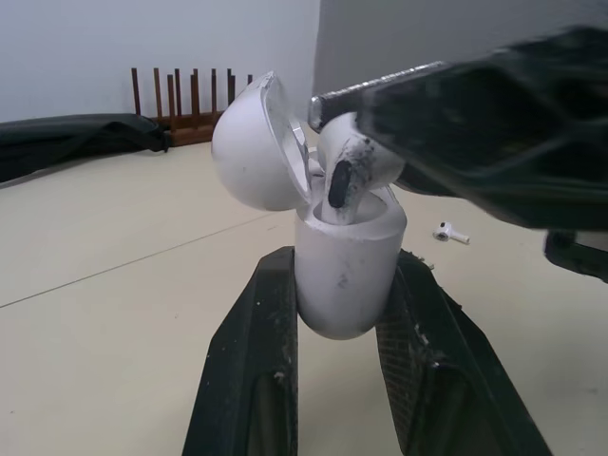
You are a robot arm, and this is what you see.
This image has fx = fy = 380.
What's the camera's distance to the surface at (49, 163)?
39.8 centimeters
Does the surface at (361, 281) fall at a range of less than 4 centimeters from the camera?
no
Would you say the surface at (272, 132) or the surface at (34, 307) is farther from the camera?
the surface at (34, 307)
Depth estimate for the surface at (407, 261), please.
7.6 centimeters
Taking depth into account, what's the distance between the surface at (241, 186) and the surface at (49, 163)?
43.0 centimeters
